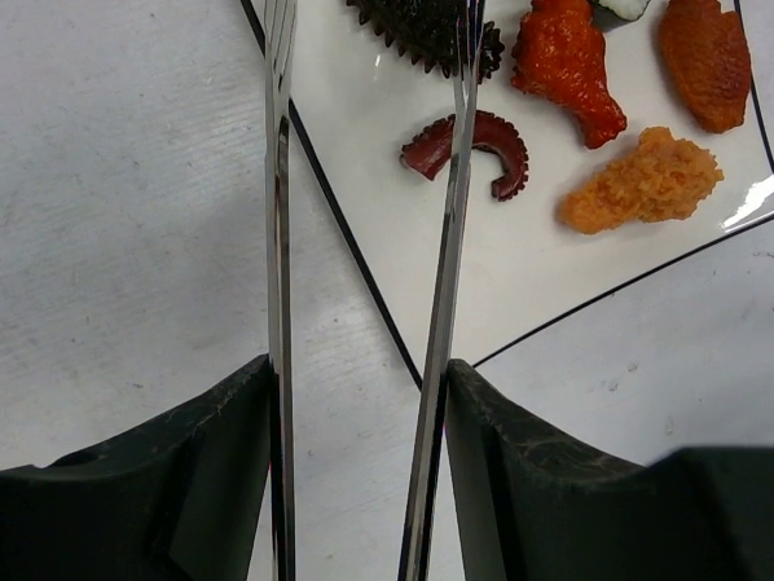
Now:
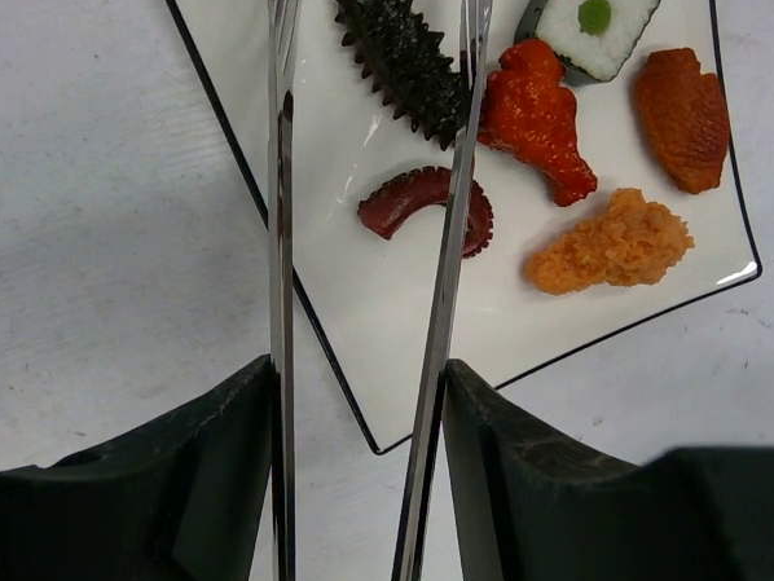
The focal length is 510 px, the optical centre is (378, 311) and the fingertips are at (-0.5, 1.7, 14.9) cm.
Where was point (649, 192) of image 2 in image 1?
[676, 130]
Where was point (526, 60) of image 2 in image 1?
[557, 0]
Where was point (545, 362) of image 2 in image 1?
[579, 305]
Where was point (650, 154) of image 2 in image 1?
[675, 95]
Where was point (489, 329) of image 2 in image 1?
[527, 271]
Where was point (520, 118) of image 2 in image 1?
[554, 56]
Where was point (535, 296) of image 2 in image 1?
[570, 237]
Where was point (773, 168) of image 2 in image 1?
out of view
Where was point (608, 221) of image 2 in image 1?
[640, 158]
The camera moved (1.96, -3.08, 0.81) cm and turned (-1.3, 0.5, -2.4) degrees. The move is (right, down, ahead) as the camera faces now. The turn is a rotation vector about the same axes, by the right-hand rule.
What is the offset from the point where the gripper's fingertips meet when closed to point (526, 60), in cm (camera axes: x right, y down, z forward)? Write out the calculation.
In image 1: (557, 0)
Lens distortion: small
Without the rotation = (557, 0) rotated by (1.3, -0.5, 2.4) degrees = (568, -7)
Parallax in y = -7 - 60 = -67 px
Pixels from centre = -7 - 311 = -318 px
Depth = (focal length * move down - pixels from centre * move ahead) / parallax = (510 * (-3.08) - (-318) * 0.81) / (-67) = (-1570.8 - (-257.58)) / (-67) = -1313.22 / (-67) = 19.6 cm
Right of the camera: about 5.7 cm
Down from the camera: about -9.8 cm
From the fingertips = (right, down, depth) - fingertips = (5.7, -9.8, 19.6) - (-0.5, 1.7, 14.9) = (6.2, -11.5, 4.7) cm
Between the fingers? no
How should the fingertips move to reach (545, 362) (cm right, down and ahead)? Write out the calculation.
In image 1: (579, 305)
Lens distortion: small
Without the rotation = (579, 305) rotated by (1.3, -0.5, 2.4) degrees = (574, 302)
Parallax in y = 302 - 362 = -60 px
Pixels from centre = 302 - 311 = -9 px
Depth = (focal length * move down - pixels from centre * move ahead) / parallax = (510 * (-3.08) - (-9) * 0.81) / (-60) = (-1570.8 - (-7.29)) / (-60) = -1563.51 / (-60) = 26.1 cm
Right of the camera = (x - centre x) * depth / focal length = (545 - 378) * 26.1 / 510 = 8.5 cm
Down from the camera = (y - centre y) * depth / focal length = (362 - 311) * 26.1 / 510 = 2.6 cm
From the fingertips = (right, down, depth) - fingertips = (8.5, 2.6, 26.1) - (-0.5, 1.7, 14.9) = (9.0, 0.9, 11.2) cm
Between the fingers? no
